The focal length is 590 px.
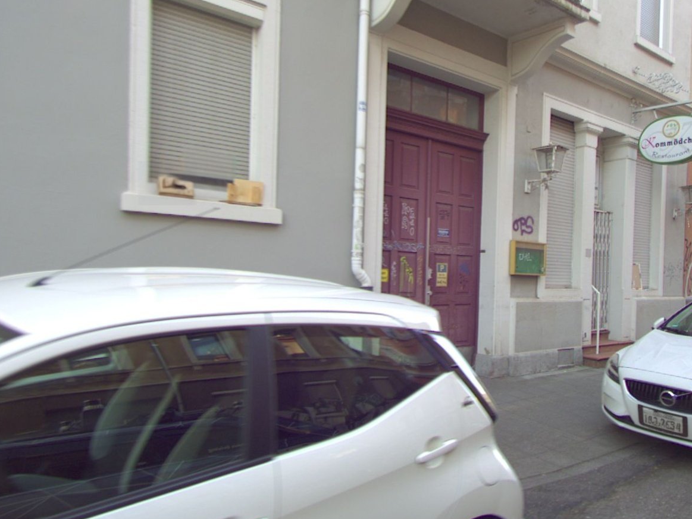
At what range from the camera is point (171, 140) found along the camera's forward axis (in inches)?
209

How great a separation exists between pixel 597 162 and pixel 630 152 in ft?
2.77

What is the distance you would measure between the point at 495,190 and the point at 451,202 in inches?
25.8

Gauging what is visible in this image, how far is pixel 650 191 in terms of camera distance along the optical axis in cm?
1076

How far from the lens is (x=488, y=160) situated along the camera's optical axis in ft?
26.3

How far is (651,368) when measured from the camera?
16.6ft

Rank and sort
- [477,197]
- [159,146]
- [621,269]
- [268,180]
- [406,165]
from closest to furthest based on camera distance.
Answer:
[159,146], [268,180], [406,165], [477,197], [621,269]

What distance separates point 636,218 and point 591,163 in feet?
6.02

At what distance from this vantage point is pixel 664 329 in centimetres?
587

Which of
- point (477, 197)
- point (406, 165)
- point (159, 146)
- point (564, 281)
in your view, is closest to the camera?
point (159, 146)

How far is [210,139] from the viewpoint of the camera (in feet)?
18.4

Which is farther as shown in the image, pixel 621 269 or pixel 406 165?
pixel 621 269

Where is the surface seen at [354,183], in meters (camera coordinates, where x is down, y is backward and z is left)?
(-0.78, -6.37, -0.10)

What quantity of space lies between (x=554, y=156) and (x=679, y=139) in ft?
8.92

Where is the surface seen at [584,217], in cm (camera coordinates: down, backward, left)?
(-63, -916, -376)

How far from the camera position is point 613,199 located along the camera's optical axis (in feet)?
33.2

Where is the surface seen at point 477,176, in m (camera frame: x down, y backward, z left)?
(-1.10, -8.08, -1.82)

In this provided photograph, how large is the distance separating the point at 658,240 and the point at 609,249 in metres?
1.42

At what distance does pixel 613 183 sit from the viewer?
10.2 m

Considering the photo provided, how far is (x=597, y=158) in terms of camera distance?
982 cm

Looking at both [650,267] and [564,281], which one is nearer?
[564,281]

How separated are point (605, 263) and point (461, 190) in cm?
389

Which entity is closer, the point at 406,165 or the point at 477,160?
the point at 406,165
